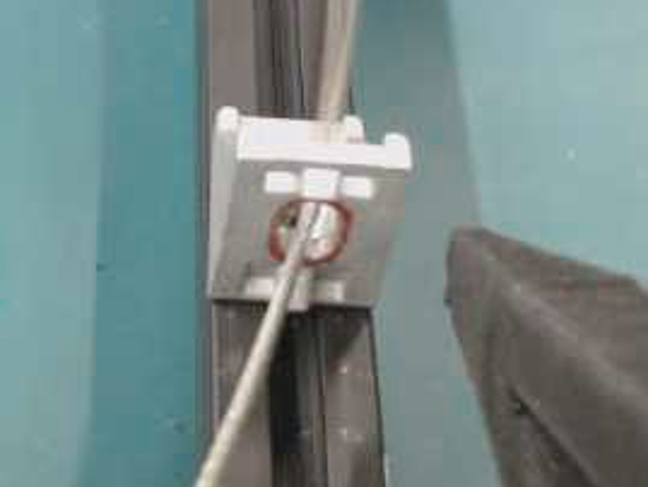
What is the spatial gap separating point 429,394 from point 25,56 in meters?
0.09

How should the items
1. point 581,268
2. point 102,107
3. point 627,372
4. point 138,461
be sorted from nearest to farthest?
point 627,372
point 581,268
point 138,461
point 102,107

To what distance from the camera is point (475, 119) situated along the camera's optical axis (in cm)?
26.6

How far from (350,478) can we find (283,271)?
25 mm

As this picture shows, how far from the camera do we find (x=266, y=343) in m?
0.18

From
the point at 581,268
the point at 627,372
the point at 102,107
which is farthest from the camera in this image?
the point at 102,107

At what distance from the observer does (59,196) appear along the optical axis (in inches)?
9.48

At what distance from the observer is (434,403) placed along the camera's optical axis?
229 millimetres

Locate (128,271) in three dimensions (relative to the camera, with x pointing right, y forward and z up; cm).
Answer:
(-2.9, 23.4, -0.4)

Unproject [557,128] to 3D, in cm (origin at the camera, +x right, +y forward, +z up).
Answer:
(3.9, 26.7, 1.9)

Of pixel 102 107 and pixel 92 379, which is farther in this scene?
pixel 102 107

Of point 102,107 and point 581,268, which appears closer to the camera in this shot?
point 581,268

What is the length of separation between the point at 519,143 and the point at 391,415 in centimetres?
6.0

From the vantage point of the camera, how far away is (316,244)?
0.589 feet

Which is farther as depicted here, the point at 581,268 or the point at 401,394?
the point at 401,394

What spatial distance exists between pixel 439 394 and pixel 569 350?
0.11 m

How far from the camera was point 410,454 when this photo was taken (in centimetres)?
22.3

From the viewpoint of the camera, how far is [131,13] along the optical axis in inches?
10.53

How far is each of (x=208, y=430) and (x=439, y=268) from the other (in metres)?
0.07

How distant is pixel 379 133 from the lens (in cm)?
26.0

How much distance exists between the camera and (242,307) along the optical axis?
0.19 m

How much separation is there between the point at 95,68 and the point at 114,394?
63 mm

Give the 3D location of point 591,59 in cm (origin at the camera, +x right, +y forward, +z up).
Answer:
(4.7, 27.9, 3.3)
